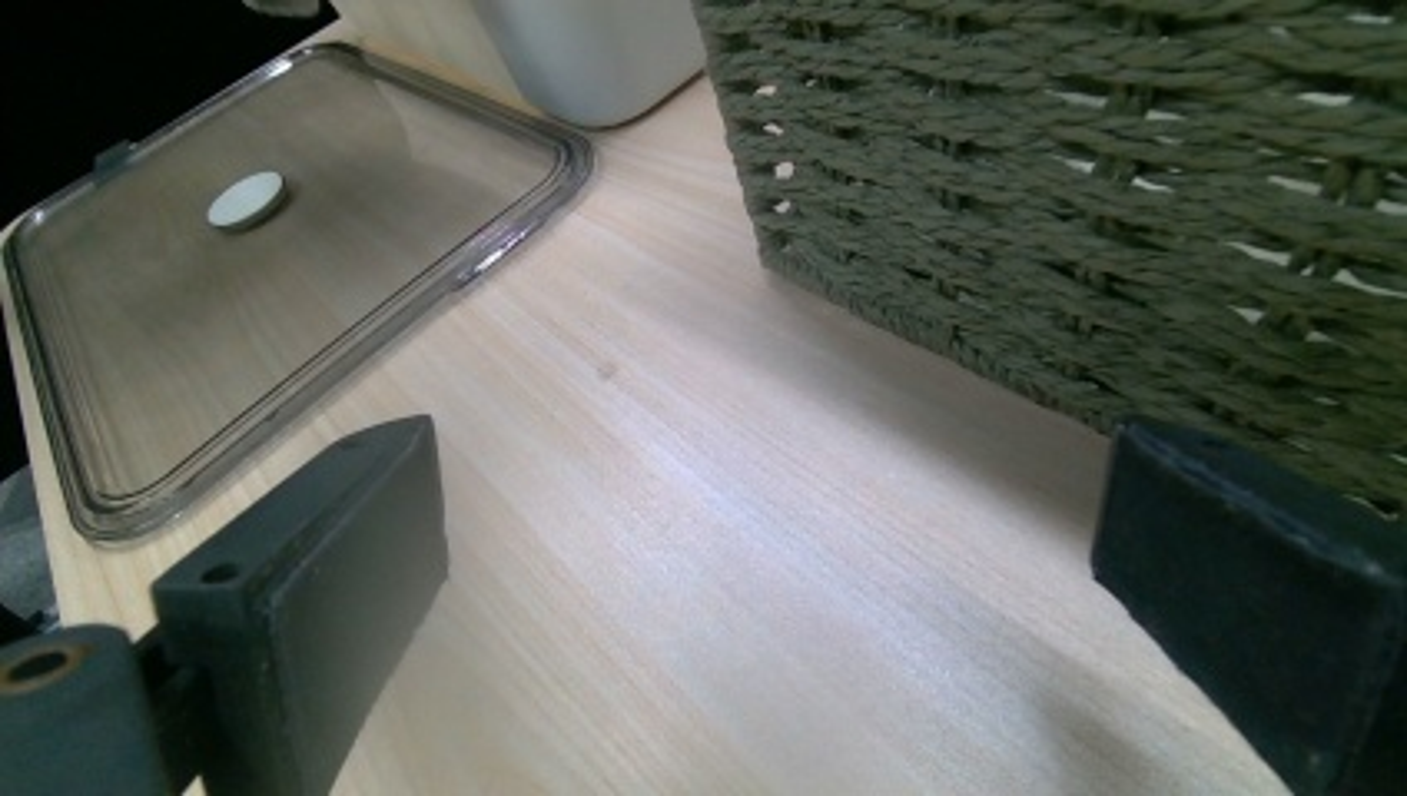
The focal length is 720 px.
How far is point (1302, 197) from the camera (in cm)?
9.0
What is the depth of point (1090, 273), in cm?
12.1
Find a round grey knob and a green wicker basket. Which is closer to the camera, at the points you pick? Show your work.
Round grey knob: at (247, 200), depth ~ 31.4 cm
Green wicker basket: at (1063, 184), depth ~ 11.3 cm
Depths: 11.3 < 31.4
Closer to the camera: green wicker basket
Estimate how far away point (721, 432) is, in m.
0.172
